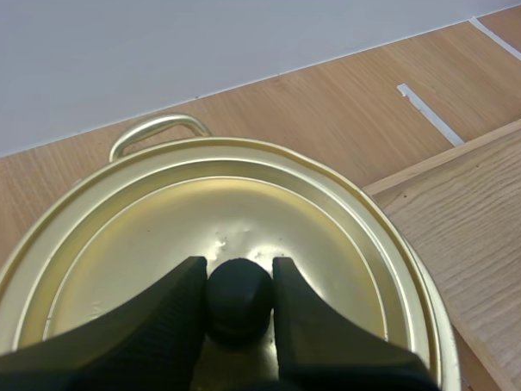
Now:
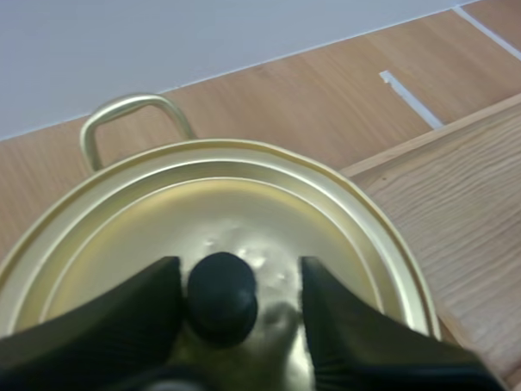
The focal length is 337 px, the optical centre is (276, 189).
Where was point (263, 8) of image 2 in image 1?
[283, 20]
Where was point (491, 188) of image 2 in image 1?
[512, 207]
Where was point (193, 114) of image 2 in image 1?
[211, 127]
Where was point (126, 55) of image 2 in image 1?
[145, 66]
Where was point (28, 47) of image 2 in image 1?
[49, 59]
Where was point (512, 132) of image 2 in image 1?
out of view
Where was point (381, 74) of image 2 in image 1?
[398, 87]
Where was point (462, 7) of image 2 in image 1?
[479, 19]
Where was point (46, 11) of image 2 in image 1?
[69, 24]
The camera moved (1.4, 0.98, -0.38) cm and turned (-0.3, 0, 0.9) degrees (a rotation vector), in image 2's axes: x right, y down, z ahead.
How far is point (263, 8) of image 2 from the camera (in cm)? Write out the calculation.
In image 1: (283, 20)
Lens distortion: small
With the camera's turn undone = (283, 20) rotated by (0.3, 0, -0.9) degrees = (280, 18)
Shift in x = 280 - 263 = 17 px
Pixels from centre = 280 - 276 = 4 px
Depth = (focal length * move right - pixels from centre * move ahead) / shift = (337 * 1.4 - 4 * (-0.38)) / 17 = (471.8 - (-1.52)) / 17 = 473.32 / 17 = 27.8 cm
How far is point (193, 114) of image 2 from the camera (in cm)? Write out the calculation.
In image 1: (211, 127)
Lens distortion: small
With the camera's turn undone = (211, 127) rotated by (0.3, 0, -0.9) degrees = (210, 126)
Shift in x = 210 - 193 = 17 px
Pixels from centre = 210 - 276 = -66 px
Depth = (focal length * move right - pixels from centre * move ahead) / shift = (337 * 1.4 - (-66) * (-0.38)) / 17 = (471.8 - 25.08) / 17 = 446.72 / 17 = 26.3 cm
